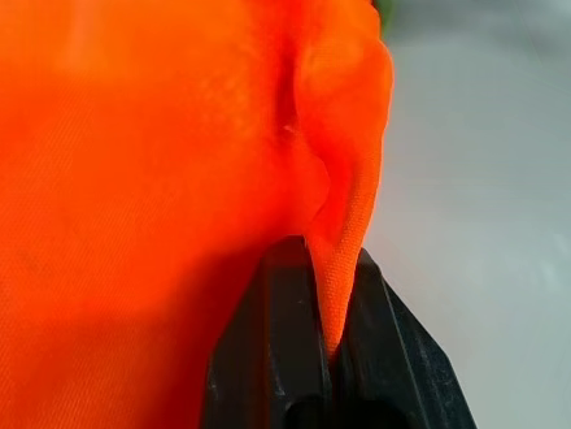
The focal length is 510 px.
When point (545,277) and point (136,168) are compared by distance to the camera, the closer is point (136,168).
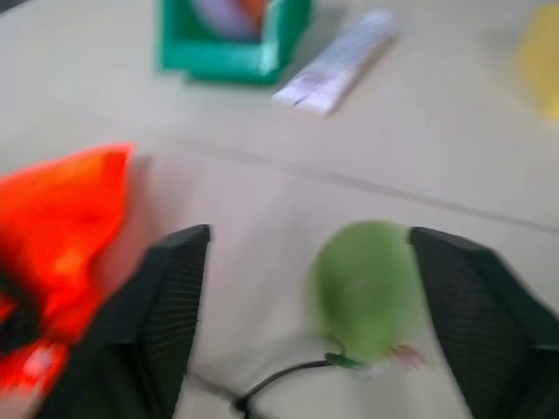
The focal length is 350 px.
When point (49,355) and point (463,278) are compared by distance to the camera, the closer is point (463,278).
